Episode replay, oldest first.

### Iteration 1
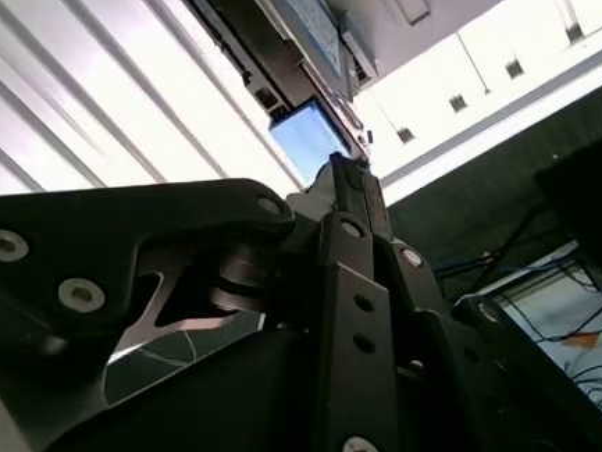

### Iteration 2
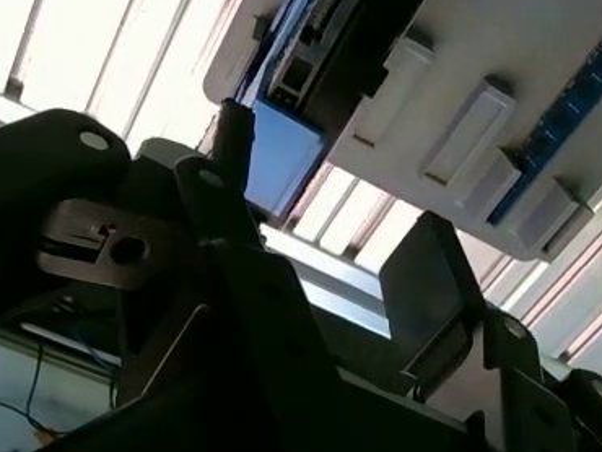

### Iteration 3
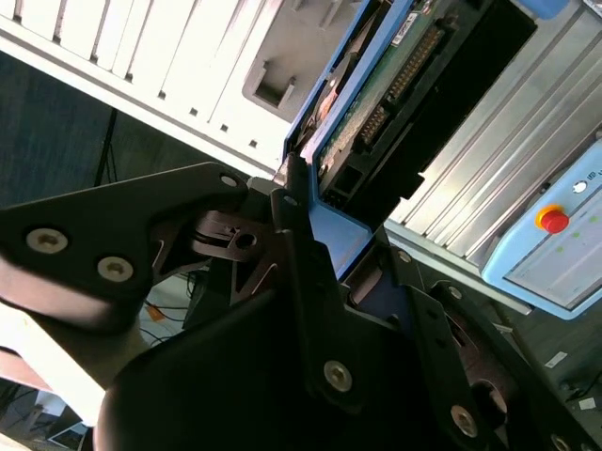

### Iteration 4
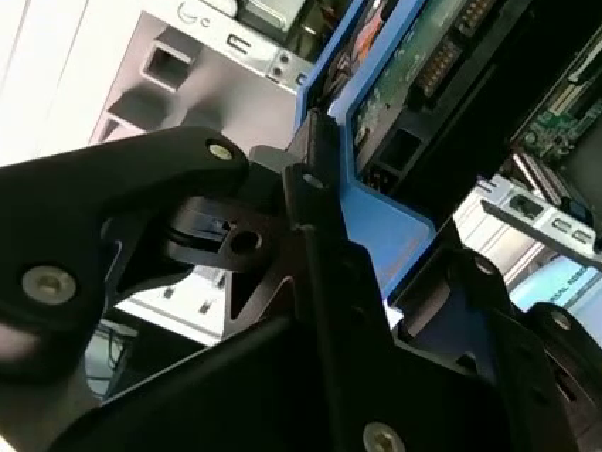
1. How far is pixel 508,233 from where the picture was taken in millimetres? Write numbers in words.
Five hundred eleven millimetres.
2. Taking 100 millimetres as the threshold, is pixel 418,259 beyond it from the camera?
Yep.
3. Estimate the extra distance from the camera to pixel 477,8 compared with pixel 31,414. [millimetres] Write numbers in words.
Fifty-four millimetres.
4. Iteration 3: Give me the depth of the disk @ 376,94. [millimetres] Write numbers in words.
One hundred twenty-nine millimetres.
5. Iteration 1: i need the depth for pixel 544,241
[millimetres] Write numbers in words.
One thousand three hundred fifty-seven millimetres.
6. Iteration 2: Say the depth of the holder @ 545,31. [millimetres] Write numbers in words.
Two hundred ninety-nine millimetres.
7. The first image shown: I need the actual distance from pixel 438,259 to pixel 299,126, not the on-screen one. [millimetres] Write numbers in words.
One thousand two hundred seventy-six millimetres.
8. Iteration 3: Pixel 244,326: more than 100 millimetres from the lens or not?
Nope.
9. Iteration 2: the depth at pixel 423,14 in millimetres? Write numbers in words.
Two hundred ninety-four millimetres.
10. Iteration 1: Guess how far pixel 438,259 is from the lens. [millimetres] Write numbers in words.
One thousand four hundred twenty millimetres.
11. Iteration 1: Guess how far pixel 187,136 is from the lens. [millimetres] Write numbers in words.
Three hundred seventy-five millimetres.
